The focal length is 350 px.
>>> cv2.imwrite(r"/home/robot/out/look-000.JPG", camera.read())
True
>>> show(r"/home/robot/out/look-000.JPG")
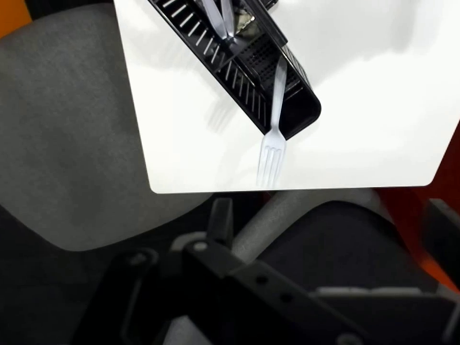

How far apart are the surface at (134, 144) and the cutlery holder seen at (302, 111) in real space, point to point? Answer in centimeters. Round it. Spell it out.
Fifty-one centimetres
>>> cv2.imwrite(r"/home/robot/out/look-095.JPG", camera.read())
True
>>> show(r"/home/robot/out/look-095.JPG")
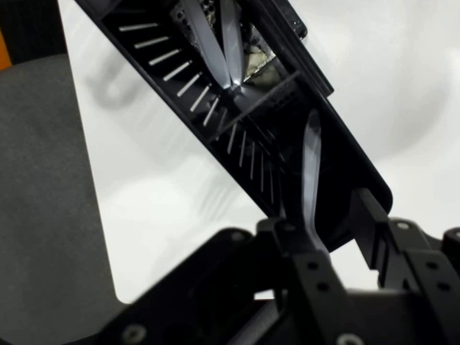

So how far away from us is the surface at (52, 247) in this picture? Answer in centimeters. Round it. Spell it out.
Sixty-six centimetres
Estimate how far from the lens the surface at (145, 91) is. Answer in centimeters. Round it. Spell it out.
Twenty-eight centimetres
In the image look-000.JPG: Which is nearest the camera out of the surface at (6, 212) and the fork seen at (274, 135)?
The fork seen at (274, 135)
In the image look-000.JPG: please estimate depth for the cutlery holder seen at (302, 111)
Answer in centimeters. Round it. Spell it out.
Thirty-five centimetres
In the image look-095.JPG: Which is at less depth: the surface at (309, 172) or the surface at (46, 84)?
The surface at (309, 172)
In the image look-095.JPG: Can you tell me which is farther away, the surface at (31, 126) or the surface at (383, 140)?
The surface at (31, 126)
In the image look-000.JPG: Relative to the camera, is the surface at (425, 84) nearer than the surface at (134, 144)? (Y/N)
Y
